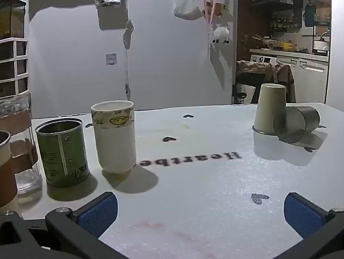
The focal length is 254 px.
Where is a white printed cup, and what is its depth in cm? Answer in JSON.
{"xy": [115, 137], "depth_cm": 33.4}
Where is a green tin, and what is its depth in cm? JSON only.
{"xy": [62, 152], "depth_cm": 30.3}
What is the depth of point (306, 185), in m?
0.34
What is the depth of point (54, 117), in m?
1.16
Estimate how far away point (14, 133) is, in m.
0.28
